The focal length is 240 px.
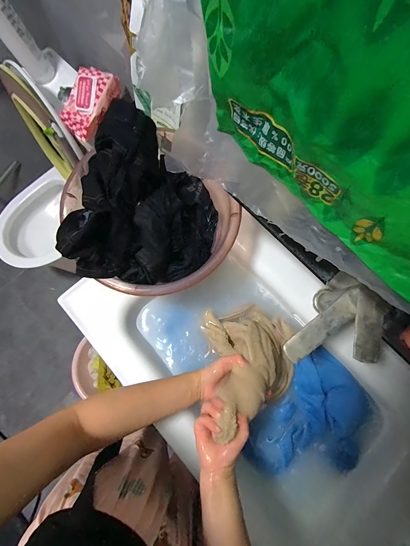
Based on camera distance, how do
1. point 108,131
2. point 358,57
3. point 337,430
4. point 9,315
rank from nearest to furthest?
1. point 358,57
2. point 108,131
3. point 337,430
4. point 9,315

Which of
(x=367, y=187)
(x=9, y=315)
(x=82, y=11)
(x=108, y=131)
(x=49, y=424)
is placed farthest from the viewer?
(x=9, y=315)

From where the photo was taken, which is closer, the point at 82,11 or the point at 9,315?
the point at 82,11

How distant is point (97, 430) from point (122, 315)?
0.263 meters

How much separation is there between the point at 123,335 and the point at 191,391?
0.710ft

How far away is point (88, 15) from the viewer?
2.908 ft

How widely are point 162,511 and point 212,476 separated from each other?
140mm

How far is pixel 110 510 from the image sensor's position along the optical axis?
371 mm

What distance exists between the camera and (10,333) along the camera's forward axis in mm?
1327

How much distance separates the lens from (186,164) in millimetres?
321

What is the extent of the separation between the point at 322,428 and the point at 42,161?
5.967 feet

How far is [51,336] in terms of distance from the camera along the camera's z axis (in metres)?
1.344

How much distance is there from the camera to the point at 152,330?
0.578 m

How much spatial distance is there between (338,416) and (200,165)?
0.577 metres

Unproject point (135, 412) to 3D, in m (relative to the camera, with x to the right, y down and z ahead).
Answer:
(-0.110, 0.222, 0.386)

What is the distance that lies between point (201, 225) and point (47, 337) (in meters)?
1.261

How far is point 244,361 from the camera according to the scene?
1.533ft

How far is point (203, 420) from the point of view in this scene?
40.7 centimetres

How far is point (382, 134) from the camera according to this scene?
13.8 centimetres

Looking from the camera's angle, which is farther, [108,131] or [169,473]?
[169,473]

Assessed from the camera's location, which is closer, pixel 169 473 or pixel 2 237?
pixel 169 473

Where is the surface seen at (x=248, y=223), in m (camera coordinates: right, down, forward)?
(0.103, -0.117, 0.570)

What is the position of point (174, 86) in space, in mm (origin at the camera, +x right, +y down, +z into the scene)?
(-33, -196, 255)
